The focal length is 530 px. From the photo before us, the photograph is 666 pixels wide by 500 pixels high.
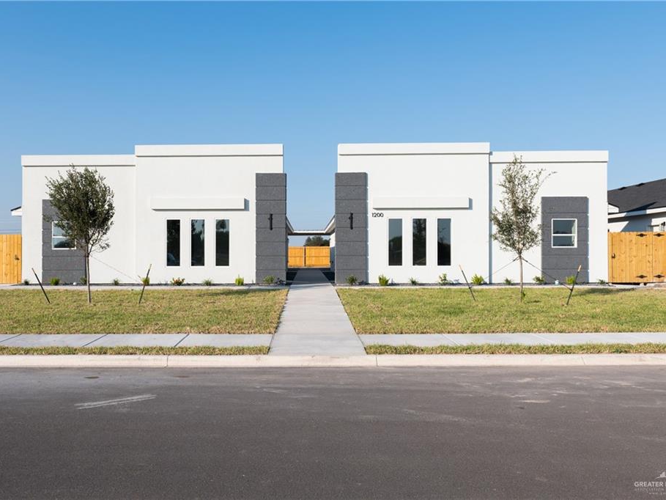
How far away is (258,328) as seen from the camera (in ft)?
39.5

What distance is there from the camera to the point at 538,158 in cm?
2369

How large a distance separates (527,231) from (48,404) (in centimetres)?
1443

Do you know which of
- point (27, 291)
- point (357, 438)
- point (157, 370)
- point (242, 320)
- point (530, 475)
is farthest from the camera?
point (27, 291)

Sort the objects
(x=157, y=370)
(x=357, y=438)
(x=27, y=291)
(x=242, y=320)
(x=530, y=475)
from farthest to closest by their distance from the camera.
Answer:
(x=27, y=291) > (x=242, y=320) > (x=157, y=370) > (x=357, y=438) > (x=530, y=475)

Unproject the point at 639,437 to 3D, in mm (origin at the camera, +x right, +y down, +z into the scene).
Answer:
(3200, 1952, 5586)

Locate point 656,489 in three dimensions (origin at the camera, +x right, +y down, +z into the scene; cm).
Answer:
(264, 195, 437)

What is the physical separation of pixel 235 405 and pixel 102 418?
154 centimetres

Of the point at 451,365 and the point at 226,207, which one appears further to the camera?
the point at 226,207

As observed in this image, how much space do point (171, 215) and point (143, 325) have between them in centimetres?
1192

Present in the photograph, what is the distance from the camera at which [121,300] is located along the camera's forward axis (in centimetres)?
1741

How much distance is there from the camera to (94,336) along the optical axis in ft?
36.4

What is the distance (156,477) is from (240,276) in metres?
19.2

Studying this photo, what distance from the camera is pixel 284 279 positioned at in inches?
924

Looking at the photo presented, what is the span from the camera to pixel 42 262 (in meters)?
24.0

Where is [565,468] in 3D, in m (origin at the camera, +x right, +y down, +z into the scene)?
(2.07, 1.95, 4.76)

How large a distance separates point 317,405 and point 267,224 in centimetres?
1725

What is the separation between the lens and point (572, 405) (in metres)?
6.77

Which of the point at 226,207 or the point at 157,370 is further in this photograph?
the point at 226,207

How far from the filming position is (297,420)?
6.08 m

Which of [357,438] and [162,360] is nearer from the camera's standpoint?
[357,438]

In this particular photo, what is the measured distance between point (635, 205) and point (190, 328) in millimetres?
27708

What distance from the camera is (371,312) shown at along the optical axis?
14.5 metres
